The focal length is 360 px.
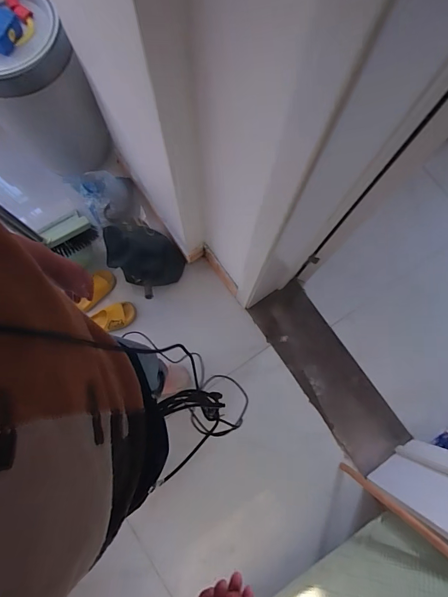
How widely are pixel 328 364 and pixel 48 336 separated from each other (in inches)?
48.89

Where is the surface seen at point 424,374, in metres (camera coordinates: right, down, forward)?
(0.827, 0.313, 1.466)

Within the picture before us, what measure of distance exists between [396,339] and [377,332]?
0.094m

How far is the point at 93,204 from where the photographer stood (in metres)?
1.367

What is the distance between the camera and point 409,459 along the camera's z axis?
1218mm

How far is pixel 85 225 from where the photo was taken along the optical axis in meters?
1.231

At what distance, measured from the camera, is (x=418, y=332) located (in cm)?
149.6

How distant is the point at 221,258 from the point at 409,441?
96.1 centimetres

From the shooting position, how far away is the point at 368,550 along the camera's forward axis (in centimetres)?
103.3

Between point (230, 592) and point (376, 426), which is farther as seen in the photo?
point (376, 426)

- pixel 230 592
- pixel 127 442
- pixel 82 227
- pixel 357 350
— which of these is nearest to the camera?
pixel 127 442

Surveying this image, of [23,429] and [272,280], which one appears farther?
[272,280]

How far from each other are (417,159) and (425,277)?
0.480 meters

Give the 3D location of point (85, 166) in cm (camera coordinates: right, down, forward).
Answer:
(-55.2, -52.8, 141.9)

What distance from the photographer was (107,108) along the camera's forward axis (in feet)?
3.873

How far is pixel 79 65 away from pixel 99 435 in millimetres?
1159

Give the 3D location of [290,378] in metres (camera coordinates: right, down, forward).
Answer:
(0.254, 0.307, 1.362)

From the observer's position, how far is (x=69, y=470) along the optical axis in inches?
10.37

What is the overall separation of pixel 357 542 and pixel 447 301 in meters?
0.990

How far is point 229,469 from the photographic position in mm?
1322

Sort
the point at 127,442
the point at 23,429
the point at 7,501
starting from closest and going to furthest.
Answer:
1. the point at 7,501
2. the point at 23,429
3. the point at 127,442

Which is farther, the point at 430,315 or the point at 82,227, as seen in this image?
the point at 430,315

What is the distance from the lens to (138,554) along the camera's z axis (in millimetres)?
1237
